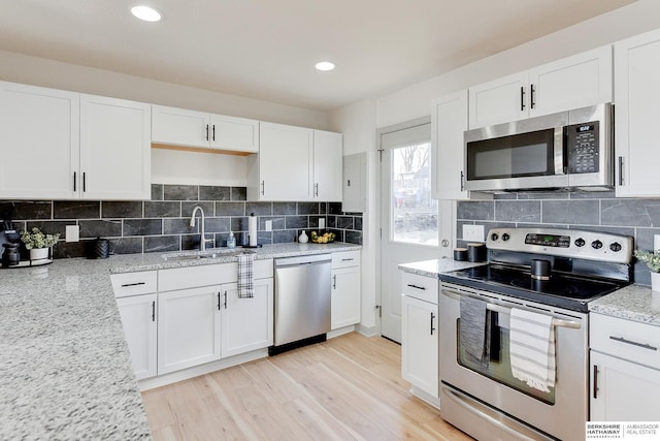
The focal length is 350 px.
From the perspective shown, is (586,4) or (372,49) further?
(372,49)

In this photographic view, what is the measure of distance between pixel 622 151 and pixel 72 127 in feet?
10.9

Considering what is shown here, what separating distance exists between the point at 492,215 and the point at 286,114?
2.36 metres

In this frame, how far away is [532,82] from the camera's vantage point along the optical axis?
203 cm

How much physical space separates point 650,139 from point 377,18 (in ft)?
4.90

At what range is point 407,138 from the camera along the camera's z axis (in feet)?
10.6

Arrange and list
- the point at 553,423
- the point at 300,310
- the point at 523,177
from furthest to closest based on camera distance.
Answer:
the point at 300,310, the point at 523,177, the point at 553,423

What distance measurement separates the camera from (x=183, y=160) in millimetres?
3184

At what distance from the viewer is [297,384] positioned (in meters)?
2.61

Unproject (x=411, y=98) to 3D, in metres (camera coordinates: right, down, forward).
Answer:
(0.74, -1.09, 3.17)

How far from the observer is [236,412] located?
2.27 metres

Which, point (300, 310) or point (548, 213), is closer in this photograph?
point (548, 213)

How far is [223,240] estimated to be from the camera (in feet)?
11.2

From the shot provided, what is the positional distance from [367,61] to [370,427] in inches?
97.9

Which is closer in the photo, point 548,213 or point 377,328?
point 548,213

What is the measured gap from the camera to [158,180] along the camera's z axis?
3.07 meters

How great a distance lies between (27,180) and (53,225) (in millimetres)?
461

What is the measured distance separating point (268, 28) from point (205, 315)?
2.08 metres

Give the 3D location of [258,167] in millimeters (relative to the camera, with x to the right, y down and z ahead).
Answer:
(-673, -494, 3305)

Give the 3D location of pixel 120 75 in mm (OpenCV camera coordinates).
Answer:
(-1720, -1183, 2885)

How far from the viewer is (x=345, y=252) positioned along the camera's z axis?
3525 millimetres

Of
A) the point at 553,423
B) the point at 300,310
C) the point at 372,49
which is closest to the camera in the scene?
the point at 553,423

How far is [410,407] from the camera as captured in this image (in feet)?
7.64
